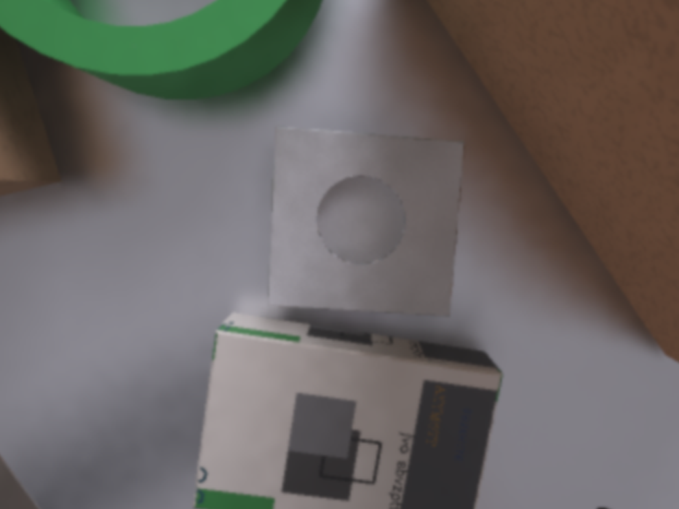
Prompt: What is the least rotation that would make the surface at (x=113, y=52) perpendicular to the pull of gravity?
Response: 0°

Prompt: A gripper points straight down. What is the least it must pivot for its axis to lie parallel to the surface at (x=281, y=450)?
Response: 90°

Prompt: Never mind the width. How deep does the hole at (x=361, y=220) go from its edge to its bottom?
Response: 0.004 metres

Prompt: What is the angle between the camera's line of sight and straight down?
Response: 6°

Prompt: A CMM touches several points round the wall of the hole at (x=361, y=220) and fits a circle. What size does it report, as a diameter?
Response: 0.029 metres

